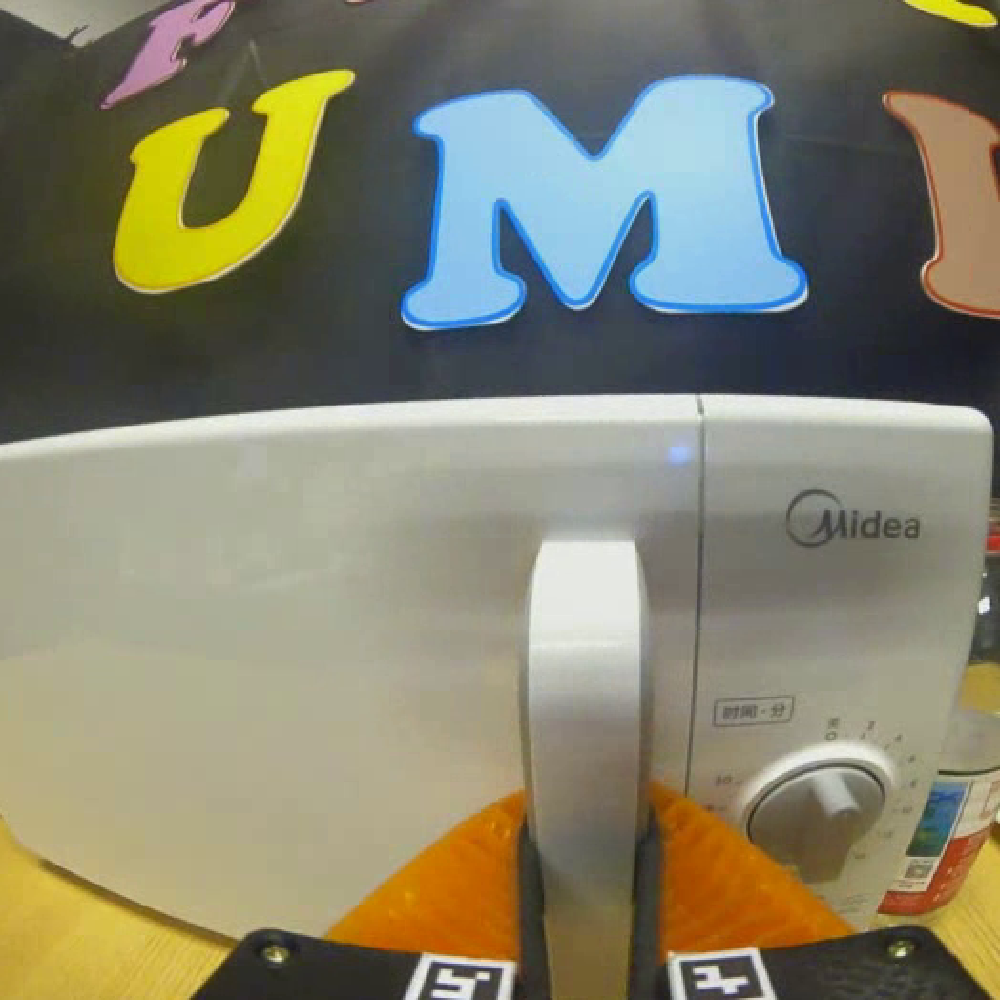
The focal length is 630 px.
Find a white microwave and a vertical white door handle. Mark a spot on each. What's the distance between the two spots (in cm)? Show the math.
White microwave: at (268, 674), depth ≈ 12.9 cm
Vertical white door handle: at (586, 733), depth ≈ 10.1 cm
Offset across the image ≈ 7.4 cm
Depth offset = 12.9 − 10.1 = 2.8 cm
Straight-line distance = √(offset across the image² + depth offset²) = √(7.4² + 2.8²) = 7.9 cm
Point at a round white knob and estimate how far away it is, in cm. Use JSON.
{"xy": [817, 806], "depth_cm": 12.7}
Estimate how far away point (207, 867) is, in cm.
14.8
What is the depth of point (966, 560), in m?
0.123
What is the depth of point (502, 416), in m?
0.117
